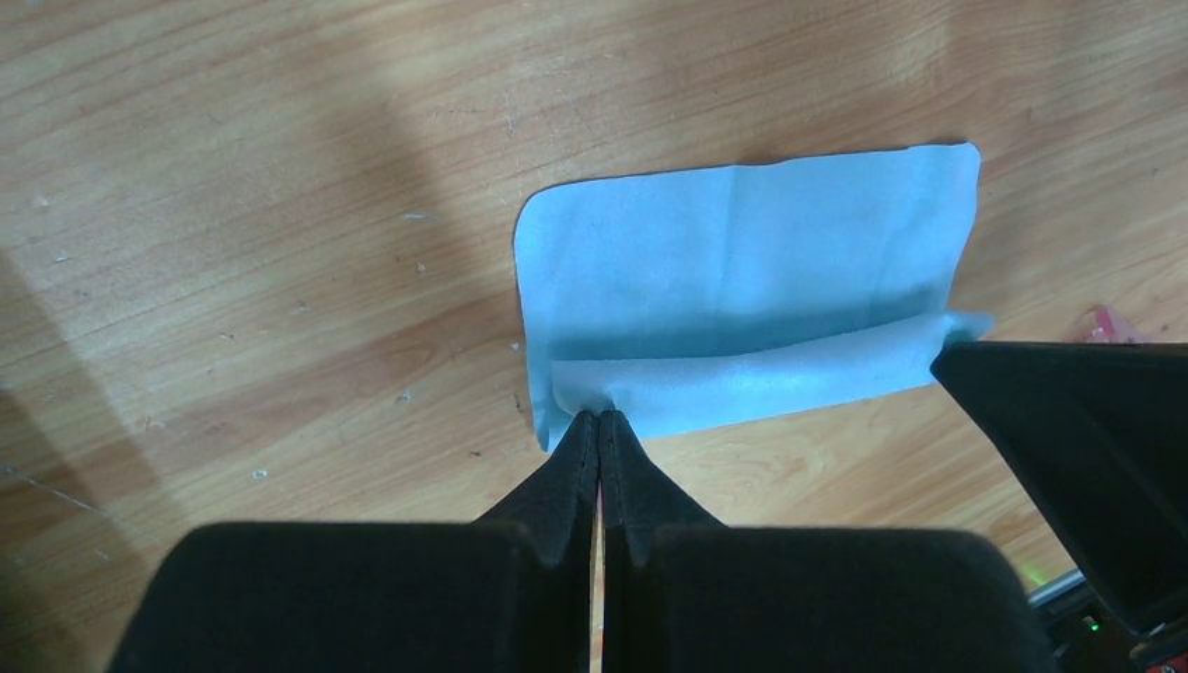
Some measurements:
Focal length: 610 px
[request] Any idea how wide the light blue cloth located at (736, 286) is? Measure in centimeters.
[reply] 6.9 centimeters.
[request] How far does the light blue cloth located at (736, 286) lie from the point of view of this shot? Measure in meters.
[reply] 0.166 meters.
